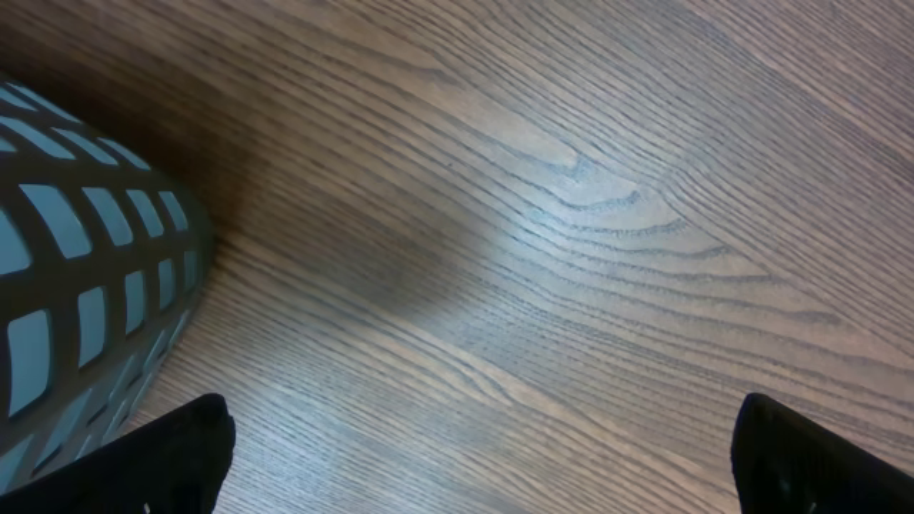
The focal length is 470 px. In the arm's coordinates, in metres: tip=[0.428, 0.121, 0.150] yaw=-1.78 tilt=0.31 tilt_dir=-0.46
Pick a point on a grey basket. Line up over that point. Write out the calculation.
Grey basket: pixel (106, 230)
Spot straight below the gripper: (434, 275)
Gap right in the image ≈ -0.097 m
Gap up in the image ≈ 0.034 m
Image right, in the arm's axes = (cos(yaw), sin(yaw)) = (cos(-1.78), sin(-1.78)) = (-0.208, -0.978)
Image up, in the arm's axes = (-sin(yaw), cos(yaw)) = (0.978, -0.208)
Move = gap right · image right + gap up · image up = -0.097 · (-0.208, -0.978) + 0.034 · (0.978, -0.208) = (0.053, 0.088) m
Goal = tip + move = (0.428, 0.121) + (0.053, 0.088) = (0.481, 0.209) m
Length of the move = √(0.053² + 0.088²) = 0.103 m
Already lined up (within 0.02 m)? 0.103 ≥ 0.02, so no
